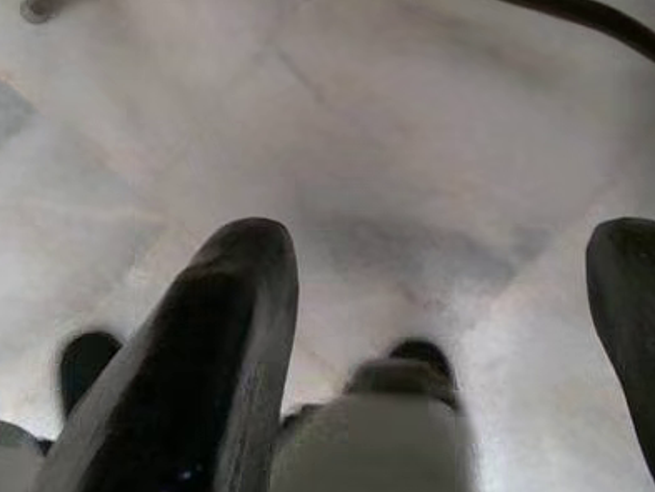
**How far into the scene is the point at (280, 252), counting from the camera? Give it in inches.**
3.6 inches

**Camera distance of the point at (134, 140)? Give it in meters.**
0.660 meters

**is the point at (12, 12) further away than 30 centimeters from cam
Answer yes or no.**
yes

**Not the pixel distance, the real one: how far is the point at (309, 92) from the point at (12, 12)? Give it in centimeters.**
32.3 centimeters

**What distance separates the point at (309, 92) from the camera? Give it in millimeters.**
640 millimeters

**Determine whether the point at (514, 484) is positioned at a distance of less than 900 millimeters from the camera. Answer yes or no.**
yes

